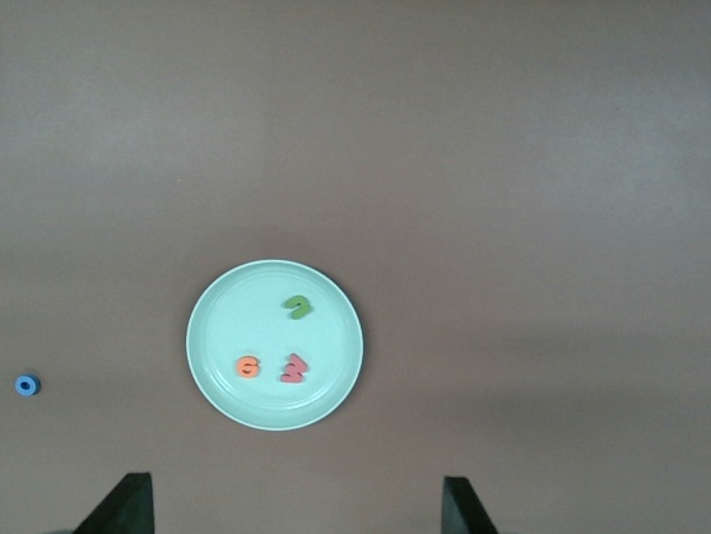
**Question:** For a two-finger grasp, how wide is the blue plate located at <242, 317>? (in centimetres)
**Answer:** 19.8

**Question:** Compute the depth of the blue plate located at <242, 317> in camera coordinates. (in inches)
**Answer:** 22.4

